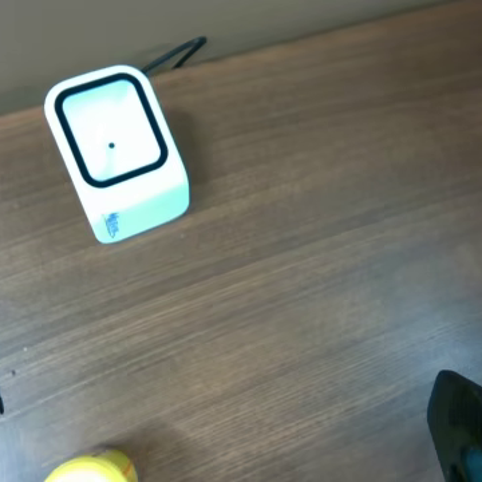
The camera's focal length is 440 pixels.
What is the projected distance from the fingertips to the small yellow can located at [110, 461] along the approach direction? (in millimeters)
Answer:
It's 117 mm.
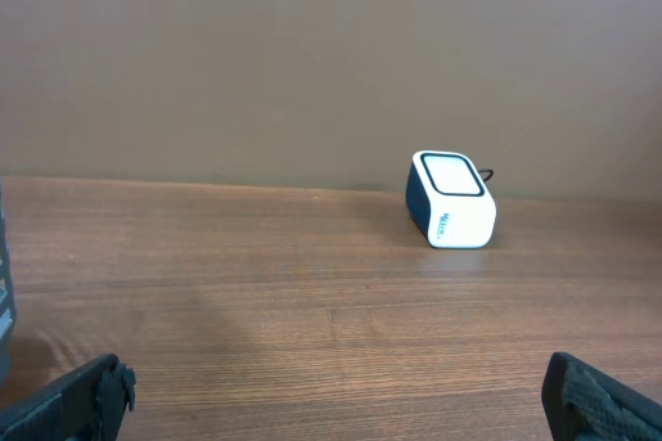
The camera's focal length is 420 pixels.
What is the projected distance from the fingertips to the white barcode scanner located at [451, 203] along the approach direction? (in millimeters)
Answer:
It's 398 mm.
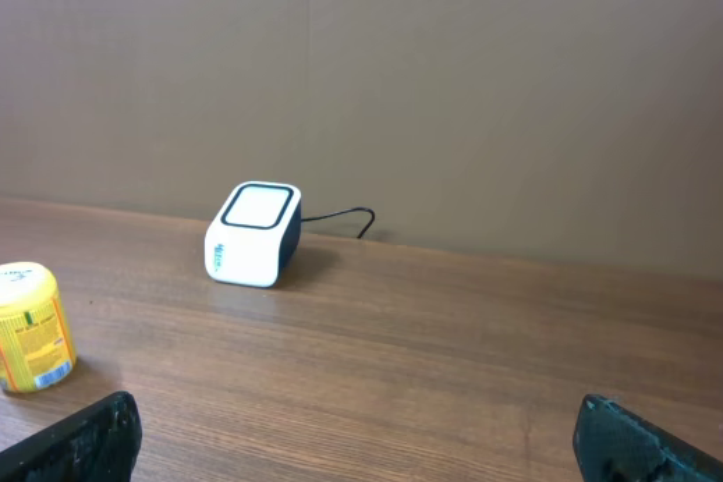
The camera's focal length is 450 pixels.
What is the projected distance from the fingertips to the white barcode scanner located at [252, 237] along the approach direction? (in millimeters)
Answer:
It's 393 mm.
